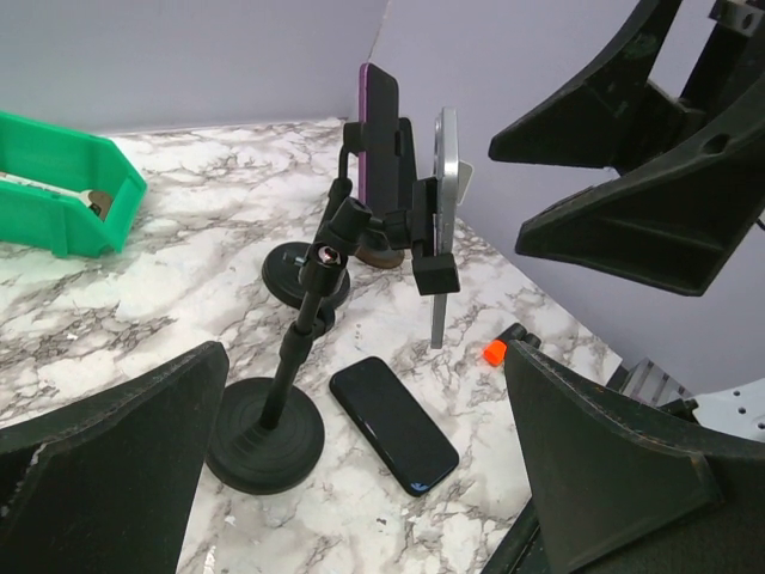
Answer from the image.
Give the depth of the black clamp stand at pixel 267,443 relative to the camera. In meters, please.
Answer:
0.410 meters
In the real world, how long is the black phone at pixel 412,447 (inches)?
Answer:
5.9 inches
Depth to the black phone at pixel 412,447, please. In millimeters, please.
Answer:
472 millimeters
